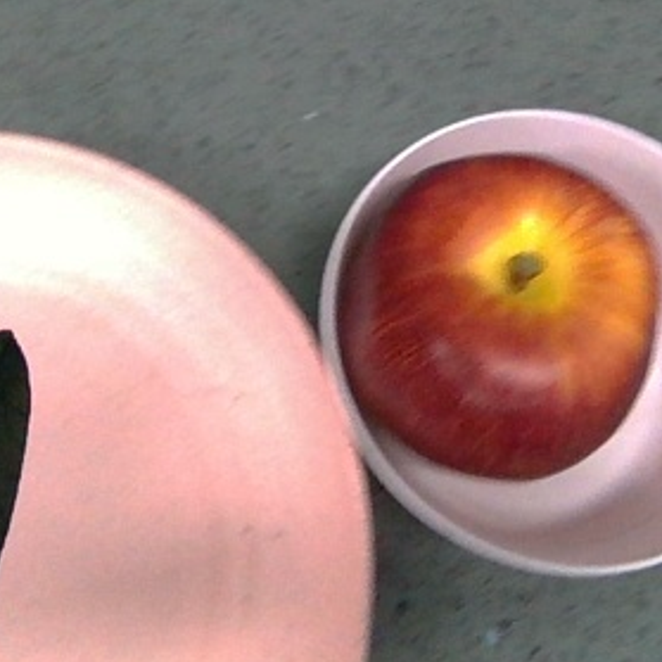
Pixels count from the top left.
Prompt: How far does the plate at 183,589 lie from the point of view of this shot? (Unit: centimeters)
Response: 24.0 cm.

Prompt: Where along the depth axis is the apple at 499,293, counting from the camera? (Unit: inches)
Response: 8.5 in.

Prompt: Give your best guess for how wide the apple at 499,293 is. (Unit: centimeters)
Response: 7.3 cm.

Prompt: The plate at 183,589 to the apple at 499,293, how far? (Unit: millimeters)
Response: 112 mm.

